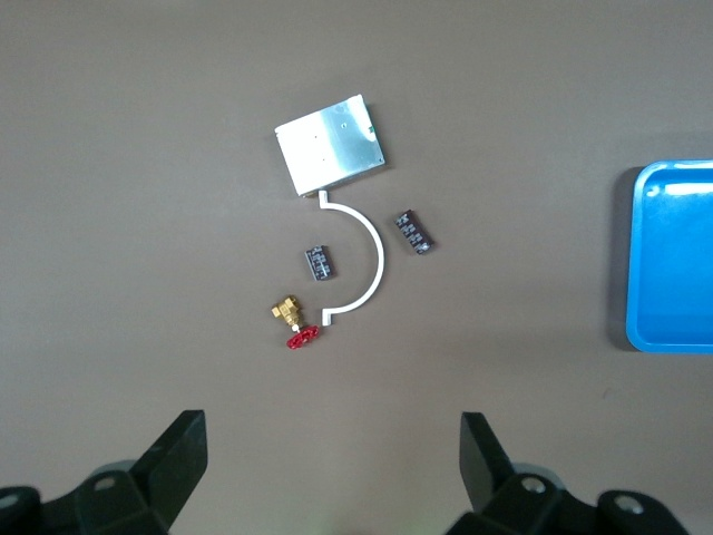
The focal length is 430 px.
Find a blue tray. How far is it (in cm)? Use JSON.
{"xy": [670, 309], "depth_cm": 61.8}
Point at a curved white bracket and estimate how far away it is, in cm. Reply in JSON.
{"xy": [325, 205], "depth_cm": 61.9}
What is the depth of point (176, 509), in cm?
12.7
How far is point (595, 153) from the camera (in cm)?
60.6
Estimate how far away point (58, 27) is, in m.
0.645
